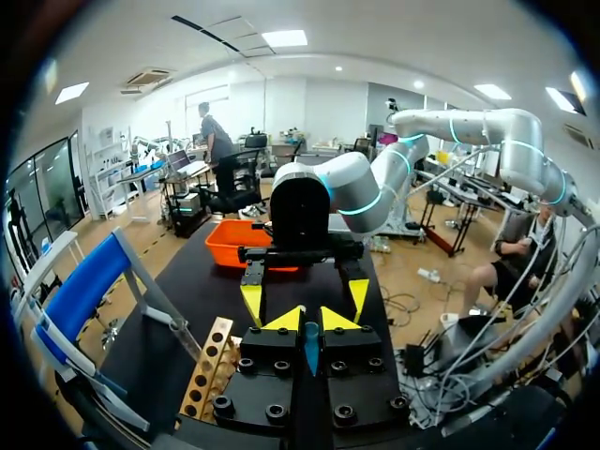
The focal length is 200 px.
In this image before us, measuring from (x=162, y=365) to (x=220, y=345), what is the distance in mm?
197

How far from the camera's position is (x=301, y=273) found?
578 millimetres

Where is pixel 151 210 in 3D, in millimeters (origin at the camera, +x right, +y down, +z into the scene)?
(-2795, -432, 2676)

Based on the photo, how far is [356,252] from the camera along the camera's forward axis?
0.764 feet

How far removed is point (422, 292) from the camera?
1476mm

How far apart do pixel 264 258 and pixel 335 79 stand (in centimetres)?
535.4

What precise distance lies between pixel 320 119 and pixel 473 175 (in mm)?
4006

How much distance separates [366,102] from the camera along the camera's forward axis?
410.7cm

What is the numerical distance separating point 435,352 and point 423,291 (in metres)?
0.76

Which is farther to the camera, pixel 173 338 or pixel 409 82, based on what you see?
pixel 409 82

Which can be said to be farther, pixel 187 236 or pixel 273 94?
pixel 273 94

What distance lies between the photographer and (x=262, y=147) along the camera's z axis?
2.31 metres

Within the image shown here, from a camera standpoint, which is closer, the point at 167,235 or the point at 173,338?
the point at 173,338

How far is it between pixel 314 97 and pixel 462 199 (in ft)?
13.90

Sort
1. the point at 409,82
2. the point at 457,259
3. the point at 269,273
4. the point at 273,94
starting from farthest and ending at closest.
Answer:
1. the point at 273,94
2. the point at 409,82
3. the point at 457,259
4. the point at 269,273

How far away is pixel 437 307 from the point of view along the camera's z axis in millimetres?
1316

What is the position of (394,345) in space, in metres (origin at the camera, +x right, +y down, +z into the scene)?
(0.550, 0.722, 1.074)

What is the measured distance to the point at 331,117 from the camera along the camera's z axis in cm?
435.6

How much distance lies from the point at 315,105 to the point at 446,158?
3352mm

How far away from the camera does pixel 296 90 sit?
399.5cm

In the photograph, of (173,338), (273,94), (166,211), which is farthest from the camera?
(273,94)

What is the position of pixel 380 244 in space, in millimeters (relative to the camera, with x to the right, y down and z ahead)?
(747, 99, 2032)

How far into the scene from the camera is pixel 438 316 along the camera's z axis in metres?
1.25
